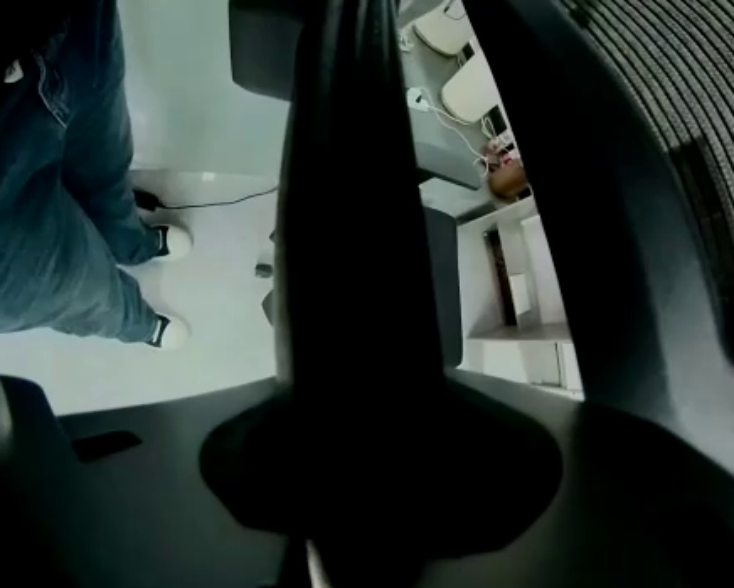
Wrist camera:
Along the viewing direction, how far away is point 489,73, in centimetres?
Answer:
91.6
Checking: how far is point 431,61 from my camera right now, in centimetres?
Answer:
125.8
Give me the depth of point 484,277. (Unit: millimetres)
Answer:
1514
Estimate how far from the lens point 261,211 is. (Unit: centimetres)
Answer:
100.8
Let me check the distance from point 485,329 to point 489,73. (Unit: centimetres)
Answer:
145.7
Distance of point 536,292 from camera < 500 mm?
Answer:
No
